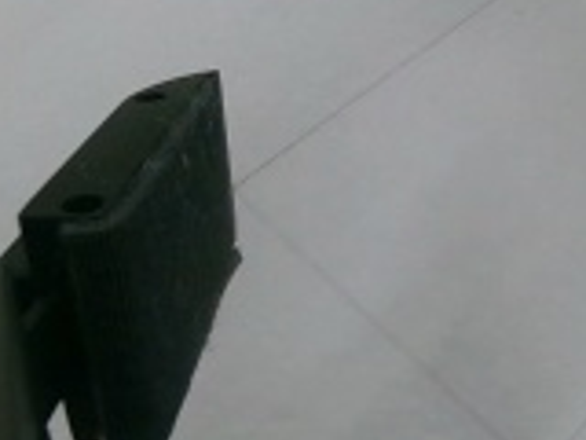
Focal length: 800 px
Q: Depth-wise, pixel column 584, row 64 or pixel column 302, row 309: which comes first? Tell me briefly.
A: Pixel column 302, row 309, by the look of it.
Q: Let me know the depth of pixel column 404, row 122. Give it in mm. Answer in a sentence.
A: It's about 196 mm away.
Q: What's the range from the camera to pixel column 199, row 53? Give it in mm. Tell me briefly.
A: Roughly 213 mm from the viewpoint.
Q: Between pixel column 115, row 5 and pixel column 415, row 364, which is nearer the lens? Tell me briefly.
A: Looks like pixel column 415, row 364.
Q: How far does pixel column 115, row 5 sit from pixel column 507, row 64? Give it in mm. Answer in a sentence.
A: They're about 107 mm apart.
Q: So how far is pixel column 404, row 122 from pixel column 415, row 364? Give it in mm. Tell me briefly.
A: Close to 64 mm.
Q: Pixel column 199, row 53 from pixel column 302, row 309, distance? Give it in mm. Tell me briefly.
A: 80 mm
